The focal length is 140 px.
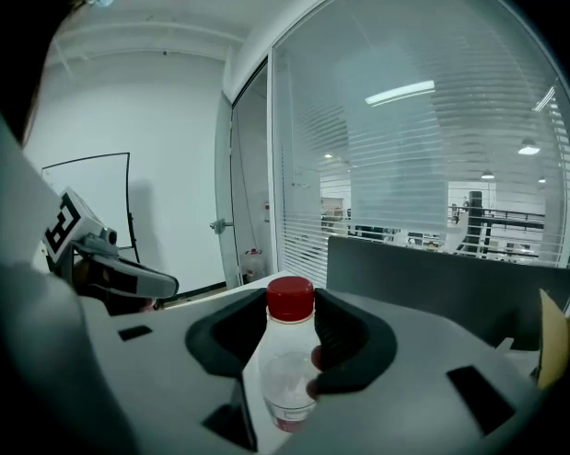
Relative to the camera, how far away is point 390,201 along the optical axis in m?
0.367

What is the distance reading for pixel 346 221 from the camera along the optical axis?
502 millimetres

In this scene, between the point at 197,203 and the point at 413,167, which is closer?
the point at 413,167

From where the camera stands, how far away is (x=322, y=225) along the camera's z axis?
0.585 metres

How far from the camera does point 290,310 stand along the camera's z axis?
96mm

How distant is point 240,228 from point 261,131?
150.9 cm

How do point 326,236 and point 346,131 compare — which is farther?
point 326,236

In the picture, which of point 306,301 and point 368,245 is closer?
point 306,301

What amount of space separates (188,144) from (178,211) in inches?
33.15

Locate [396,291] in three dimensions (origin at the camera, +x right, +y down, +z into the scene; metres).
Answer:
(0.312, 0.187, 0.309)

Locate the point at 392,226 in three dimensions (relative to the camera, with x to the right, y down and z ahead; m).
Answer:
(0.343, 0.000, 0.374)

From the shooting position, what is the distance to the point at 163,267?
4.484 feet

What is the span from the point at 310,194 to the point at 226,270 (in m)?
0.631

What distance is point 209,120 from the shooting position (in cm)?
142.7

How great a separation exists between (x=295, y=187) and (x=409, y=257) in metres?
0.561

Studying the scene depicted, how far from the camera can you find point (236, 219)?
6.044ft

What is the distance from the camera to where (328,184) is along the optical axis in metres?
0.537
